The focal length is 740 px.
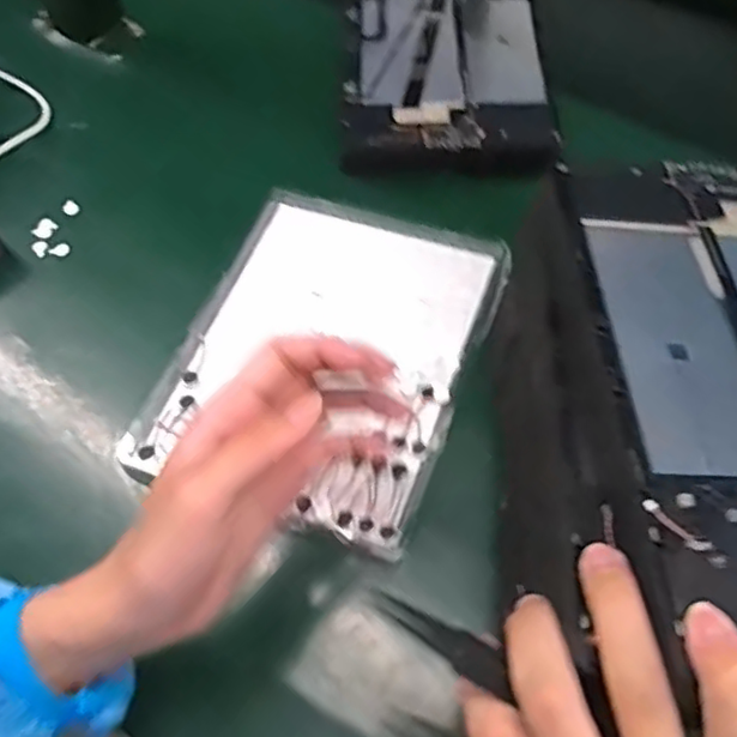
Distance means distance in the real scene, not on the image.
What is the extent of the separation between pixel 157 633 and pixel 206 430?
0.289ft

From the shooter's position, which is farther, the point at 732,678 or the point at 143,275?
the point at 143,275

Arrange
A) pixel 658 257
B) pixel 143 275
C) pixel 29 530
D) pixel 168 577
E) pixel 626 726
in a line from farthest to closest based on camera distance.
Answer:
pixel 143 275 → pixel 29 530 → pixel 658 257 → pixel 168 577 → pixel 626 726

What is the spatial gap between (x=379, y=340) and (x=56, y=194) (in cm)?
26.0

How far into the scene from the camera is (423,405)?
1.378 ft

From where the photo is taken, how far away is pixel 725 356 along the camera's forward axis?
11.07 inches

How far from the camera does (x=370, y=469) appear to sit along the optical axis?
402 millimetres

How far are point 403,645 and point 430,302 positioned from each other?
203 mm

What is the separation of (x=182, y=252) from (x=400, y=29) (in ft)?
0.788

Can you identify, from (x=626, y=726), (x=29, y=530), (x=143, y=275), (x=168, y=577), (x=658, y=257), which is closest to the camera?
(x=626, y=726)

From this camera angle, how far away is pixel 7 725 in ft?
1.002

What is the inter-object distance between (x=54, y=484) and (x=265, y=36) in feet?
1.652

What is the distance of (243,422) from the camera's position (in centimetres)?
28.8

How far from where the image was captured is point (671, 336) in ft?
0.929

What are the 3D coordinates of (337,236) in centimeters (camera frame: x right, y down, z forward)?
(-2.0, -8.7, 48.7)

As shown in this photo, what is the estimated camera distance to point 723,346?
0.284 meters

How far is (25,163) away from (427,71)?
295 mm

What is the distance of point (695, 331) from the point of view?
0.287 meters

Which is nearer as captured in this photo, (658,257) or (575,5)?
(658,257)

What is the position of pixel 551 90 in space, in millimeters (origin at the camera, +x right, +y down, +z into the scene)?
(134, -202, 530)

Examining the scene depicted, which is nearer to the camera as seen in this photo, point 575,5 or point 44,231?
point 44,231

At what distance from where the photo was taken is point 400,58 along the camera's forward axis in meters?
0.547

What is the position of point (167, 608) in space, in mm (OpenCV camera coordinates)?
(-78, 93, 290)
